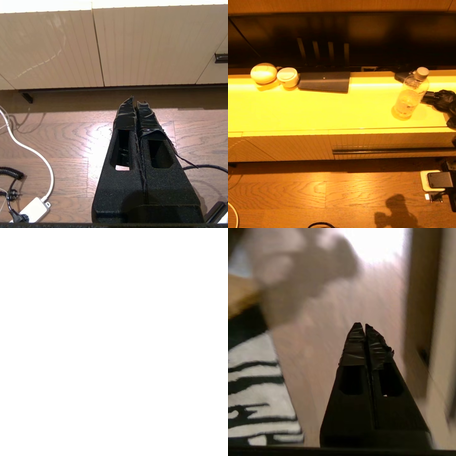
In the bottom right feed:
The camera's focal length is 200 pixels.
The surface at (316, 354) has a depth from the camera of 25in.
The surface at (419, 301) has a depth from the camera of 23in.
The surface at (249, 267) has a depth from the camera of 20in.
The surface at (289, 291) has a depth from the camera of 22in.
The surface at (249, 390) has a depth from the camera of 27in.
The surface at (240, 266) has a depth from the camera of 20in.
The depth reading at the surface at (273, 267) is 21in.
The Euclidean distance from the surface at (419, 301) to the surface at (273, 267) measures 16in.
